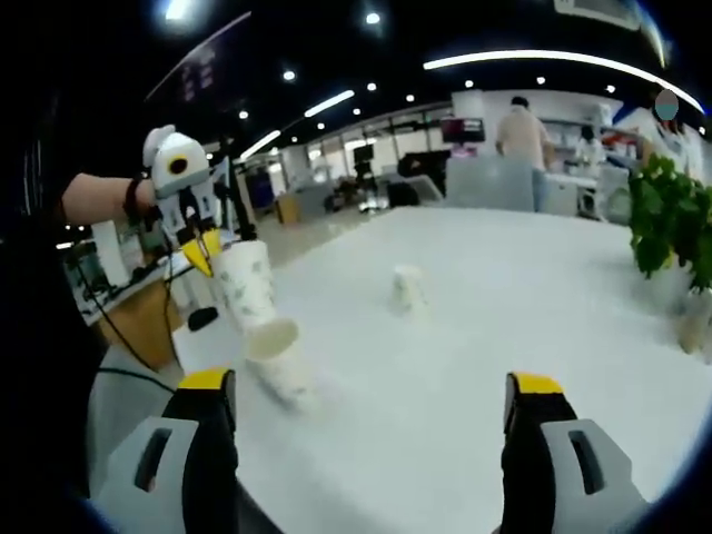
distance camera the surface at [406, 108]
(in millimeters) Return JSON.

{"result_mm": 4631}

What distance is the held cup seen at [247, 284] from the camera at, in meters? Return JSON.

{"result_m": 0.205}

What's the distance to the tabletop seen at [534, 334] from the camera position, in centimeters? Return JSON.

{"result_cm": 28.8}

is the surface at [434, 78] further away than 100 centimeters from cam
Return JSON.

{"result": true}

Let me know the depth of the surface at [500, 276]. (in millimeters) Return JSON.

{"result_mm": 457}

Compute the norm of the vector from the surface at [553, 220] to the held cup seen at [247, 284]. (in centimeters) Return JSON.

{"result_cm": 102.4}

